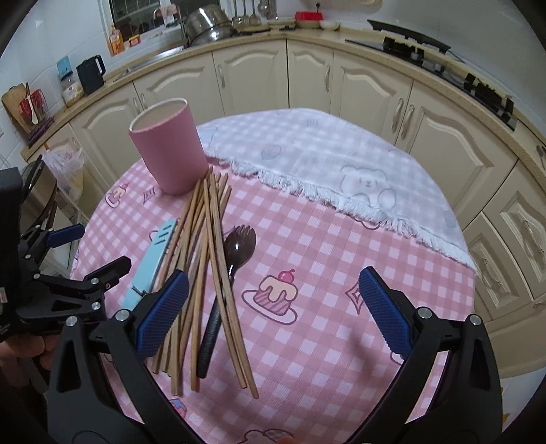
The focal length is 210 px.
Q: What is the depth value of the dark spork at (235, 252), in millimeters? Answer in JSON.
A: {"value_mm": 212}
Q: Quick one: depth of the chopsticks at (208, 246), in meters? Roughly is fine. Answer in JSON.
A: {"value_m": 0.22}
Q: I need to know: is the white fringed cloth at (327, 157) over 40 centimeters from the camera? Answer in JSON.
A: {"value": false}
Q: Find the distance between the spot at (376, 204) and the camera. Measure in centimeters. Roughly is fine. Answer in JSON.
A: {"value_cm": 23}
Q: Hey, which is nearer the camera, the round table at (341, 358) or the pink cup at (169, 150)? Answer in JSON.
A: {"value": "round table"}
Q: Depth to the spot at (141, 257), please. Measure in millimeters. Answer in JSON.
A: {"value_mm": 212}
